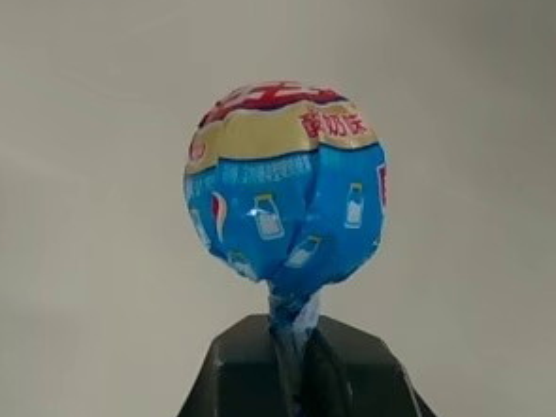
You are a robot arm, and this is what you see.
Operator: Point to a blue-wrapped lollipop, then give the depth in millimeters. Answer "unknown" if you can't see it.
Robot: (x=285, y=183), 89 millimetres
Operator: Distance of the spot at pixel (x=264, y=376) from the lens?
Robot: 77 millimetres.
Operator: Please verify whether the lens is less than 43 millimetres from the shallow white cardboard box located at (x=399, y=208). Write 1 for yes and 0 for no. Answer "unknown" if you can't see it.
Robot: unknown
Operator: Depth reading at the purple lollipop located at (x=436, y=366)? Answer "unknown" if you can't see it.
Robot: unknown
